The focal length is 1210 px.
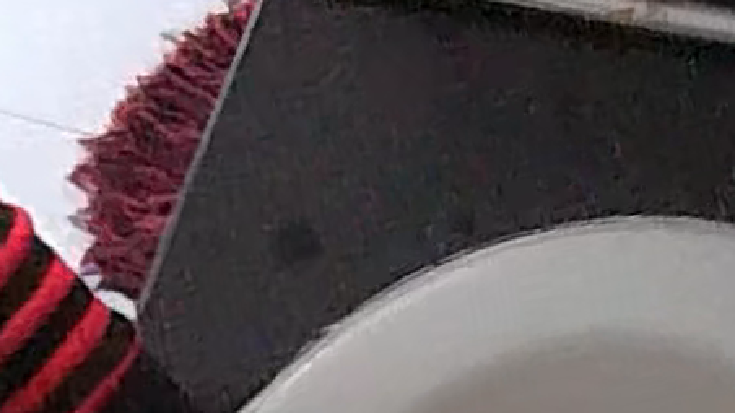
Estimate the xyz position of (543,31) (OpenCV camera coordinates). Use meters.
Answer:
(0.087, -0.086, 0.593)

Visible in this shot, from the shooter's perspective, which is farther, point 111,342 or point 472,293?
point 472,293

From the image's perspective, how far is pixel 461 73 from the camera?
60.1 centimetres

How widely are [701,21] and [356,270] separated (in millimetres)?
208

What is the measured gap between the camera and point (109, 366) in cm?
37.1

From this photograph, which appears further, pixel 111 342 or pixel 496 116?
pixel 496 116

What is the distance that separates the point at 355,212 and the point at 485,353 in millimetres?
107

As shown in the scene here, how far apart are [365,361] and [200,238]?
110 mm

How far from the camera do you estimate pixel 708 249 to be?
0.534 meters

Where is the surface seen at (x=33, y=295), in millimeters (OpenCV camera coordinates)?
(-96, 26, 366)

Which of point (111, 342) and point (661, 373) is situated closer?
point (111, 342)

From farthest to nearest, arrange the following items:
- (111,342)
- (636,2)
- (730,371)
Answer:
(636,2)
(730,371)
(111,342)

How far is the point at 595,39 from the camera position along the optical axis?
58.7cm

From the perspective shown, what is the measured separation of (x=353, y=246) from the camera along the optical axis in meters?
0.608

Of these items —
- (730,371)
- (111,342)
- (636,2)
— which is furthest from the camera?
(636,2)

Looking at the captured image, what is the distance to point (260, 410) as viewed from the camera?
551 mm

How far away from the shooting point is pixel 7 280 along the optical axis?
36.2cm

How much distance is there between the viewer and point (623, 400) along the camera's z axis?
53.6cm

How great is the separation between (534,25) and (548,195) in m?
0.085

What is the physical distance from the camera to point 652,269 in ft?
1.759

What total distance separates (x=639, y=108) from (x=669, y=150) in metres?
0.026

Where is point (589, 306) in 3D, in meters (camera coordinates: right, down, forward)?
(0.100, 0.045, 0.540)

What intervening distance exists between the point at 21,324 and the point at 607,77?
1.072 ft
